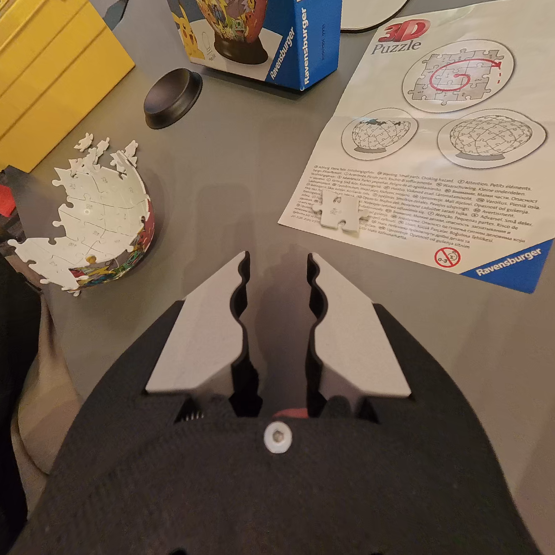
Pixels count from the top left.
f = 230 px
Operator: I'd like the distance from the camera to pixel x=415, y=301. In mm, please.
Robot: Looks like 130 mm.
Operator: I'd like the distance from the camera to pixel x=188, y=370. In mm, please.
Robot: Looks like 68 mm.
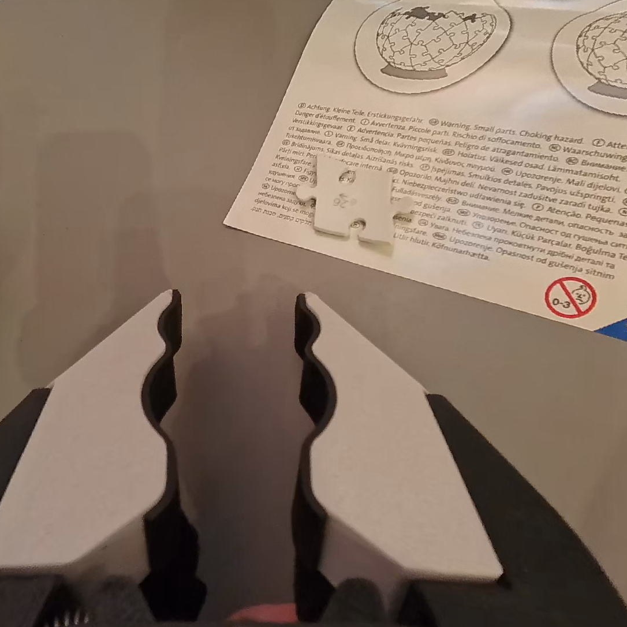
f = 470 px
Operator: I'd like the distance from the camera to pixel x=245, y=70. In mm, please.
Robot: Looks like 196 mm.
Operator: I'd like the distance from the camera to pixel x=374, y=308. In mm, please.
Robot: Looks like 153 mm.
